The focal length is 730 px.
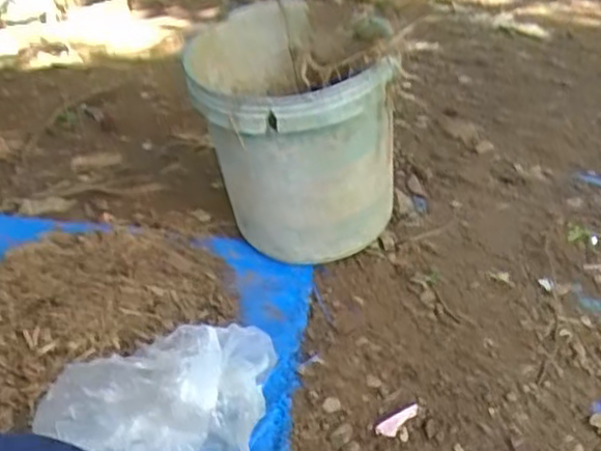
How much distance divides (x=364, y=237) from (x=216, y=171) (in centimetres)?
39.9

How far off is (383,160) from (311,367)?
31.6cm

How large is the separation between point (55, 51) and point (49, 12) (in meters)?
0.210

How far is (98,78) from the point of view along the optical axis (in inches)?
80.06

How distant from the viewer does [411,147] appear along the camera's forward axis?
5.016 ft

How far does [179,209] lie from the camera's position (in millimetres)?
1297

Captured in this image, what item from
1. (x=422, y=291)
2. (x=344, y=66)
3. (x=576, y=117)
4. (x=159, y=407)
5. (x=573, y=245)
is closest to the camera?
(x=159, y=407)

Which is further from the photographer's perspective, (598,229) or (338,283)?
(598,229)

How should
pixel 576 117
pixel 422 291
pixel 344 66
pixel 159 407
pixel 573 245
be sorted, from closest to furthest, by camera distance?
pixel 159 407 → pixel 344 66 → pixel 422 291 → pixel 573 245 → pixel 576 117

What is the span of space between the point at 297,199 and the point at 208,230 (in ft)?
0.798

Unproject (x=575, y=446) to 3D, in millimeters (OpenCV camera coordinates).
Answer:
(332, 267, 865)

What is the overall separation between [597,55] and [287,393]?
1601mm

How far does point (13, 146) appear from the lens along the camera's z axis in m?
1.579

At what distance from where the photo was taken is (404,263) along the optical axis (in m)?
1.168

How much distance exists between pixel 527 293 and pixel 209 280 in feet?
1.585

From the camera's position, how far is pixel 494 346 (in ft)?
3.298

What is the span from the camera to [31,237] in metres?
1.188

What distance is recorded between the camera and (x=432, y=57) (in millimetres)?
1974

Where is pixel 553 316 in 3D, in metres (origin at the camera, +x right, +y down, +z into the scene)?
(0.376, 0.135, 1.065)

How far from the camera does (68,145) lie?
5.135 ft

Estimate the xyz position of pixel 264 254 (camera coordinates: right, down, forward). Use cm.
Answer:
(-5.6, 4.6, 114.2)

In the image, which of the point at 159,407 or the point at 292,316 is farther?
the point at 292,316
